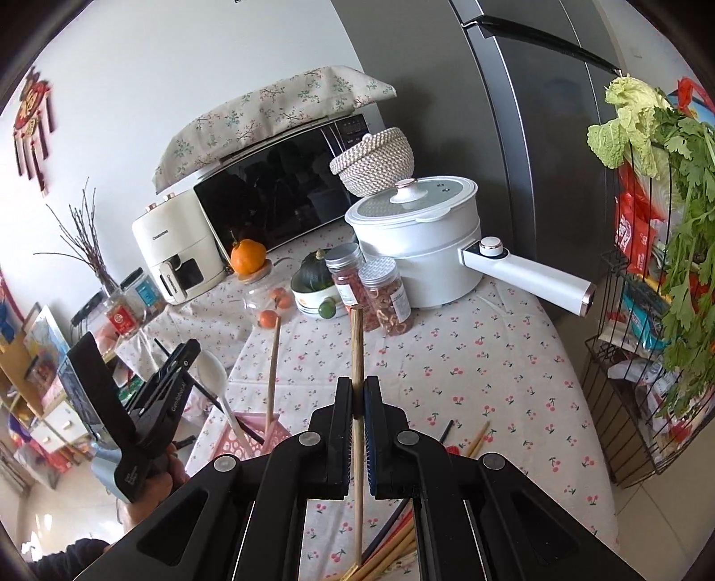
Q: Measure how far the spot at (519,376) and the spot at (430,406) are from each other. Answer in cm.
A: 12
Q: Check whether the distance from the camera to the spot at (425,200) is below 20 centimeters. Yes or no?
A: No.
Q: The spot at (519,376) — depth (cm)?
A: 31
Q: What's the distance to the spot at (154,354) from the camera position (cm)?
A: 67
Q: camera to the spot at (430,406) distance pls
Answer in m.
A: 0.33
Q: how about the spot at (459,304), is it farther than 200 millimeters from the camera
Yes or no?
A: Yes.
